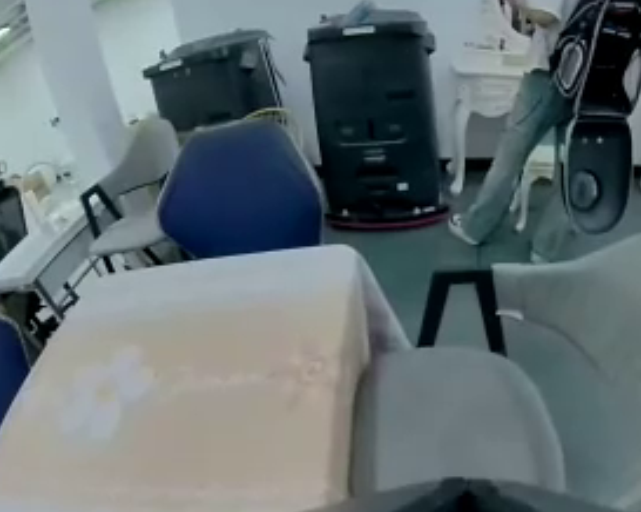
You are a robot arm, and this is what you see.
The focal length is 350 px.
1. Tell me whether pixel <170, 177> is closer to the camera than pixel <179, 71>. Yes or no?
yes
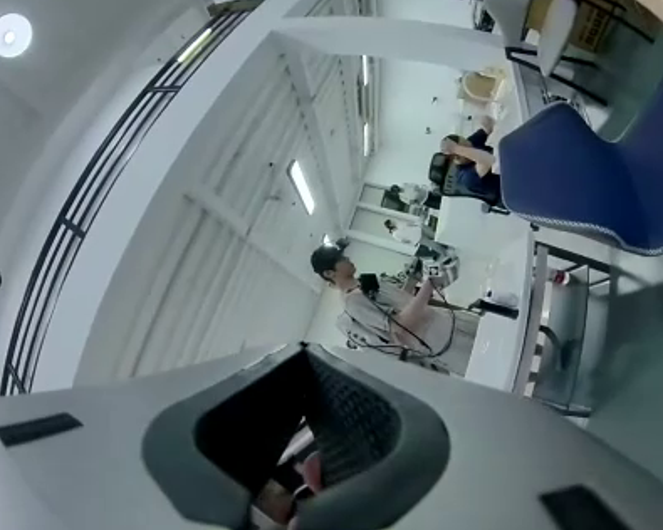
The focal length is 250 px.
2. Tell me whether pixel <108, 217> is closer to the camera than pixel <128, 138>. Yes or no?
yes
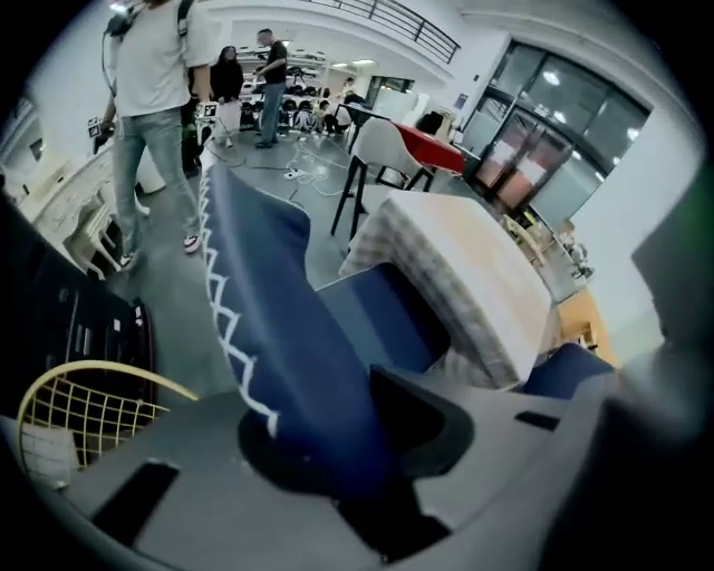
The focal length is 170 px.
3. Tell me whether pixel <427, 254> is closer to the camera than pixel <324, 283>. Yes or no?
yes
